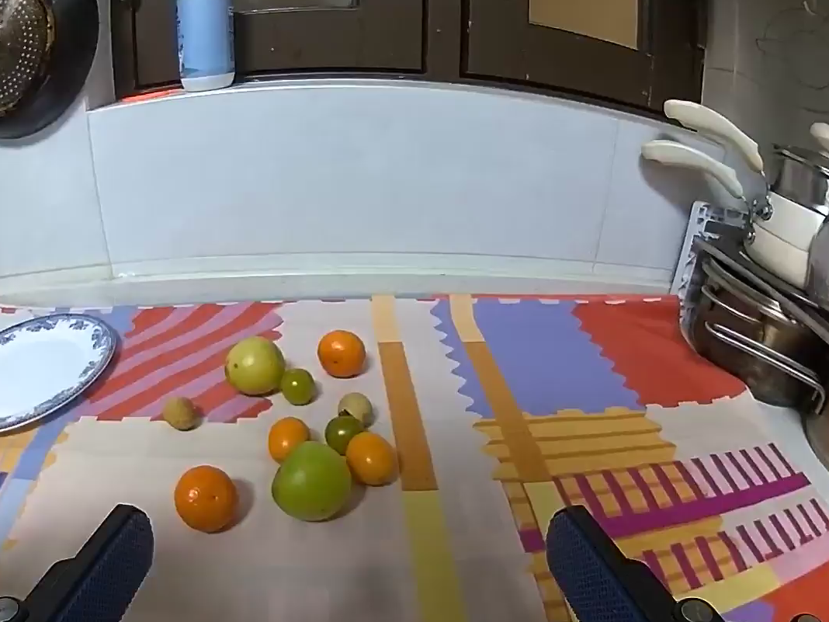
- the blue-and-white patterned plate near x=30, y=369–the green apple near x=254, y=362 distance: 0.267 m.
- gripper opening for the green apple near x=254, y=362: 0.049 m.
